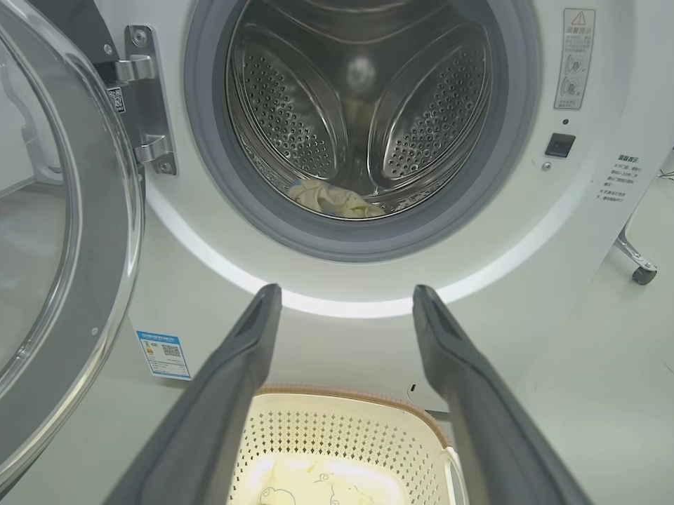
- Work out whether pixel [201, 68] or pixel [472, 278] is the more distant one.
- pixel [472, 278]
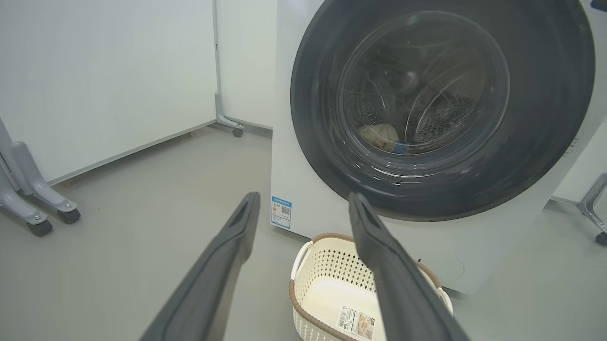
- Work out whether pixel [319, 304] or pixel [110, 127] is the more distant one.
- pixel [110, 127]
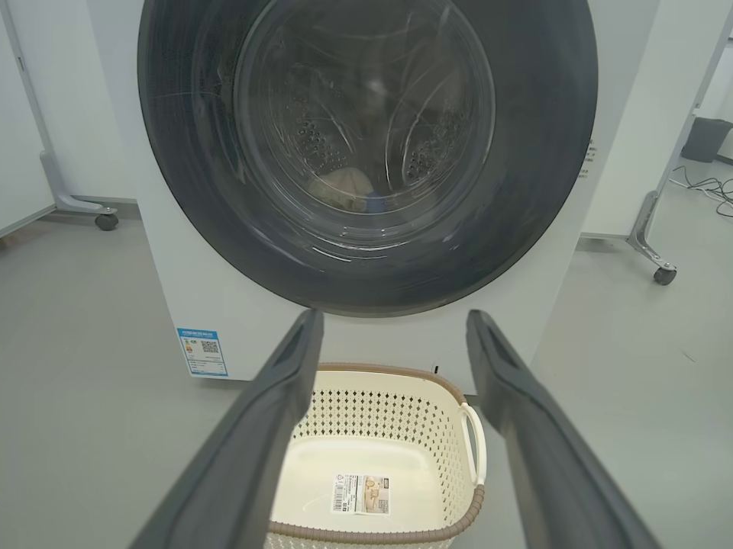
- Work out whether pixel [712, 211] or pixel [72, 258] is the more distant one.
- pixel [712, 211]
